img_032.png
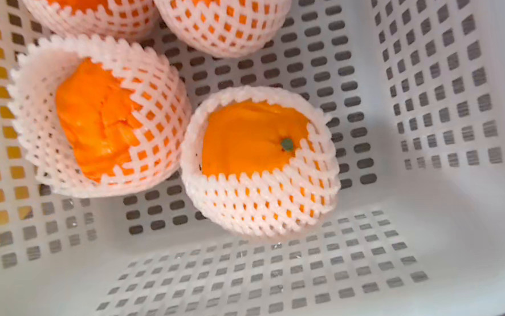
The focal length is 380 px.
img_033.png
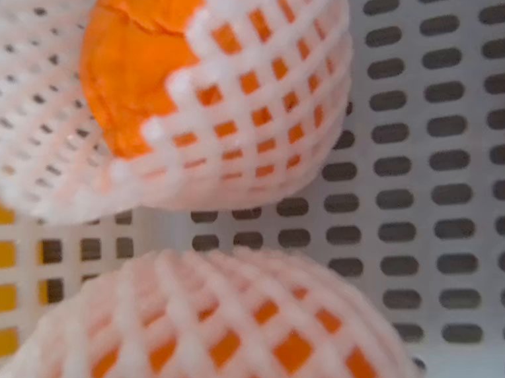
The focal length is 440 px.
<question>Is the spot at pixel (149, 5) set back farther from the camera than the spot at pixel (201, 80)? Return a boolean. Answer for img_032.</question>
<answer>False</answer>
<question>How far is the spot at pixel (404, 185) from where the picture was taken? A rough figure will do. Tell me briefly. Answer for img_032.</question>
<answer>Maybe 23 centimetres.</answer>
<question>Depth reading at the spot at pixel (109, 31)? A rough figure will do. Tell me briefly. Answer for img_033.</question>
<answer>Maybe 10 centimetres.</answer>
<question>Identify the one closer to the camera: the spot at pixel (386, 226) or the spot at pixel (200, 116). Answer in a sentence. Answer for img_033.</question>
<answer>The nearer one is the spot at pixel (200, 116).</answer>
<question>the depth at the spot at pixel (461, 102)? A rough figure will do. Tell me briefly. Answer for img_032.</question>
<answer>Maybe 17 centimetres.</answer>
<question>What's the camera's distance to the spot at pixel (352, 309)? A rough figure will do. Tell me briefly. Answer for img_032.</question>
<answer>Roughly 16 centimetres from the viewpoint.</answer>
